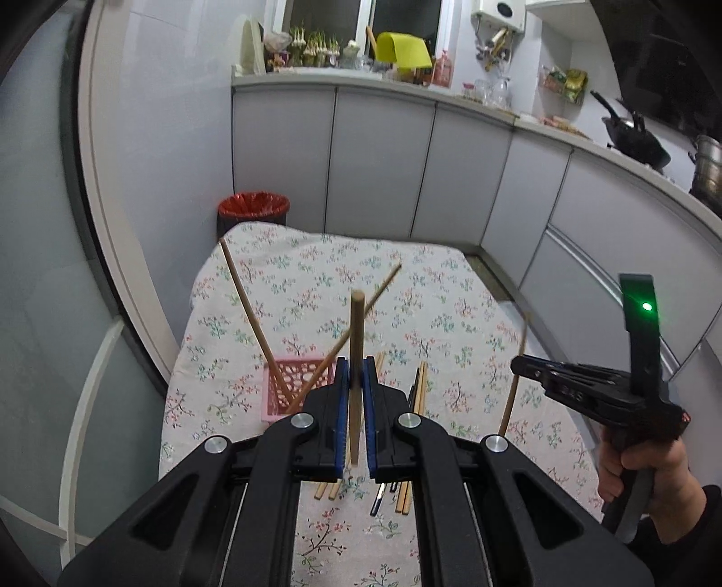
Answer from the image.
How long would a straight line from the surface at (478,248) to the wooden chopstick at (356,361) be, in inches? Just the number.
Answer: 56.0
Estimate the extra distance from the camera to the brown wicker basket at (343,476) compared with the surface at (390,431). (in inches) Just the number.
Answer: Not in view.
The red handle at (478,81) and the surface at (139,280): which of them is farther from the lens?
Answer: No red handle visible.
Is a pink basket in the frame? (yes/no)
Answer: Yes.
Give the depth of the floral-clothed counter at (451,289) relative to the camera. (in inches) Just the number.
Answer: 22.9
